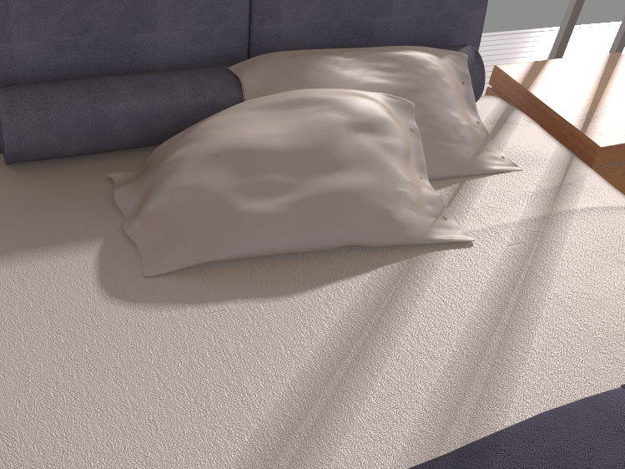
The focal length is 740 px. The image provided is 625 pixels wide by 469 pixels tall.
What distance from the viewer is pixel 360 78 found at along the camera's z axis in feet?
6.70

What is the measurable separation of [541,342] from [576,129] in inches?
41.1

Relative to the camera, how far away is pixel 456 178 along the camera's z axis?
2093 mm

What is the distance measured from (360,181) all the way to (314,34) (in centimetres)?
63

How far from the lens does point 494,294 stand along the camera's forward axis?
1.74 meters

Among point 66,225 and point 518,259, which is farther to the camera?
point 518,259

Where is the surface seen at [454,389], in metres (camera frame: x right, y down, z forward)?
(0.28, 0.31, 1.50)

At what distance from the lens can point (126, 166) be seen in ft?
6.27

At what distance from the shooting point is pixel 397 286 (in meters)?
1.71

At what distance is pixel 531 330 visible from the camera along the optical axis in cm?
166

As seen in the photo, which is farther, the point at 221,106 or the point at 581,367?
the point at 221,106

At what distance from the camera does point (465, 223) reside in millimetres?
1936

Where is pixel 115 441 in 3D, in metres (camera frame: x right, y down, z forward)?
(-0.34, 0.36, 1.29)

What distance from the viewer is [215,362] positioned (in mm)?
1457

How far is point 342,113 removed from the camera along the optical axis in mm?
1861

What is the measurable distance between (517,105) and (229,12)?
1.15m

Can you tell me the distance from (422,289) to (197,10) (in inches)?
38.1

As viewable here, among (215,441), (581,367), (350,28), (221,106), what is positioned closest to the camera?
(215,441)

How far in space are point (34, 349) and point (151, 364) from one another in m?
0.23

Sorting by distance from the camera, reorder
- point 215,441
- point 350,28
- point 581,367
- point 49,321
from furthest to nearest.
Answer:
point 350,28, point 581,367, point 49,321, point 215,441

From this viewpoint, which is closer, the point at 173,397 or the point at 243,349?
the point at 173,397

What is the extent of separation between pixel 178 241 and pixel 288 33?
81 cm

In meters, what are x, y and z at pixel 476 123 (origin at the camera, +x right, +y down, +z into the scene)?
(0.49, -0.33, 2.24)
